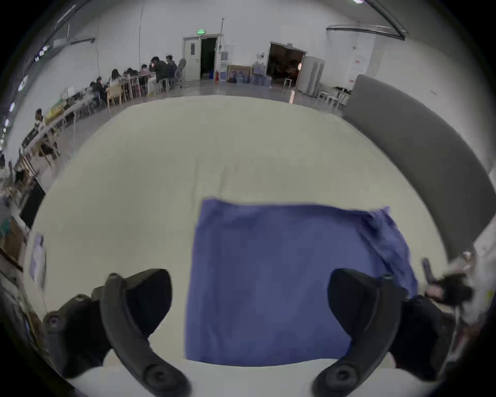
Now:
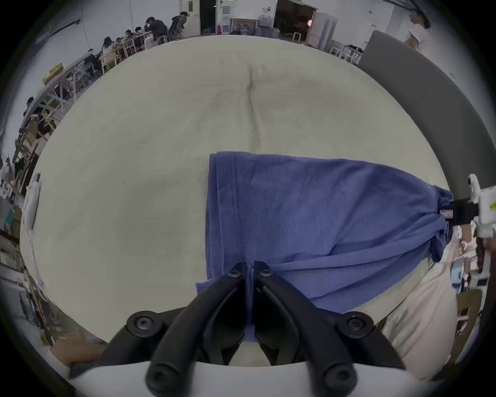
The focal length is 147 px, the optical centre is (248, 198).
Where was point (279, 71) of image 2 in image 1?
[255, 180]
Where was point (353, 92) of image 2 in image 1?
[337, 178]
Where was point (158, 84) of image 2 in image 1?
[139, 201]
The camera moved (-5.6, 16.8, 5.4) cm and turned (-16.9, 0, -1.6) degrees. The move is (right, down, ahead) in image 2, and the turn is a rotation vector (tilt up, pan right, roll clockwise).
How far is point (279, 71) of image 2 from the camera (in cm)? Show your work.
Same point in image 1: (255, 180)
Lens distortion: too large to triangulate
Depth ≈ 26.6 cm
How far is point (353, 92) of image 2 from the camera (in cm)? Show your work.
Same point in image 1: (337, 178)
Lens distortion: too large to triangulate
Depth ≈ 29.8 cm
